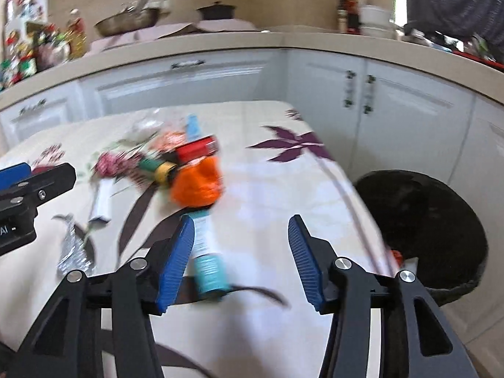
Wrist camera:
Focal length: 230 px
How wide do my fingers need to spread to hold the orange bag? In cm, please. 4.7
Which is farther out, the black-lined trash bin or the orange bag? black-lined trash bin
If you measured straight from the orange bag at (x=197, y=186) to the black-lined trash bin at (x=423, y=219) with a ruler, what would you get? In cm, please. 44.0
